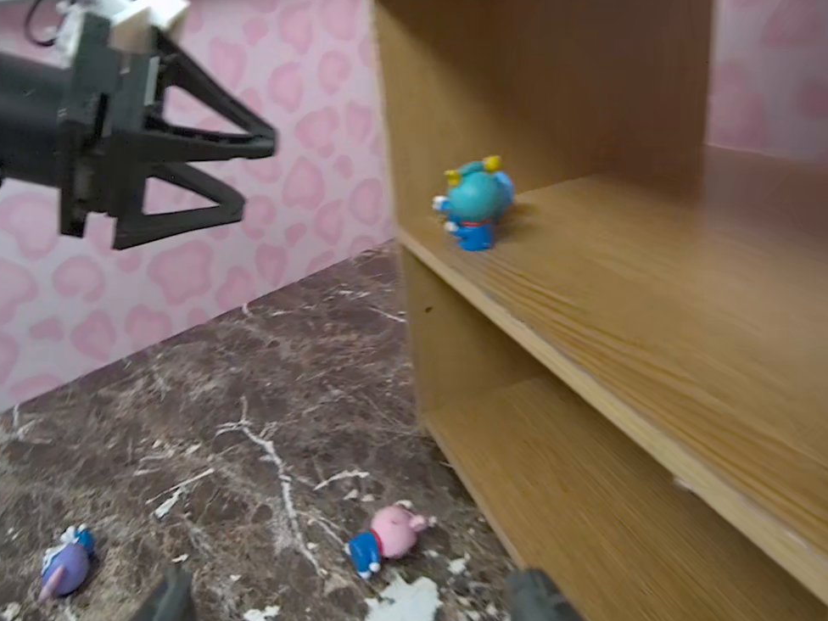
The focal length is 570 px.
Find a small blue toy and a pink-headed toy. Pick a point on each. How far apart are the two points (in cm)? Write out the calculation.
Small blue toy: pixel (476, 200), depth ≈ 34.3 cm
Pink-headed toy: pixel (396, 525), depth ≈ 35.9 cm
Offset in the image plane ≈ 19.4 cm
Depth offset = 35.9 - 34.3 = 1.6 cm
Total distance = sqrt(offset in the image plane^2 + depth offset^2) = sqrt(19.4^2 + 1.6^2) = 19.5 cm
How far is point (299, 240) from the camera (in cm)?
85.9
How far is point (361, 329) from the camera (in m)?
0.651
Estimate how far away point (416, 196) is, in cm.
39.0
